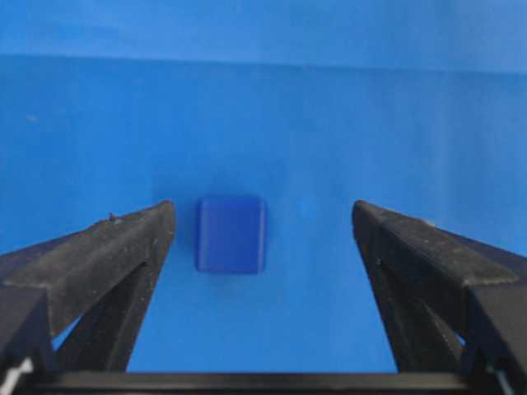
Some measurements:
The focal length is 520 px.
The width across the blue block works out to 3.8cm.
